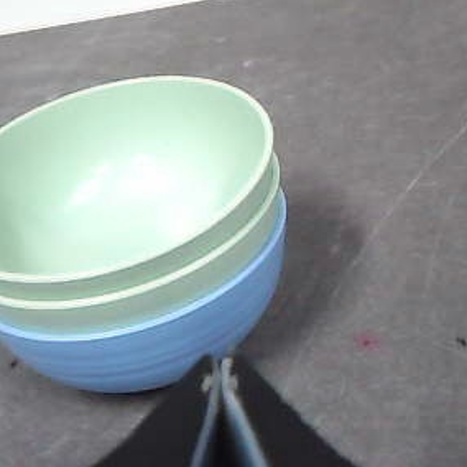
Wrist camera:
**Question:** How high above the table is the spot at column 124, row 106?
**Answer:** about 8.2 centimeters

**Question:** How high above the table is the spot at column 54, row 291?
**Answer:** about 7.5 centimeters

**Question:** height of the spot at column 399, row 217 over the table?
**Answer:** about 0.0 centimeters

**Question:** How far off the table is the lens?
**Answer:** about 21.4 centimeters

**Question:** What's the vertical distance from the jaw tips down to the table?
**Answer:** about 12.0 centimeters

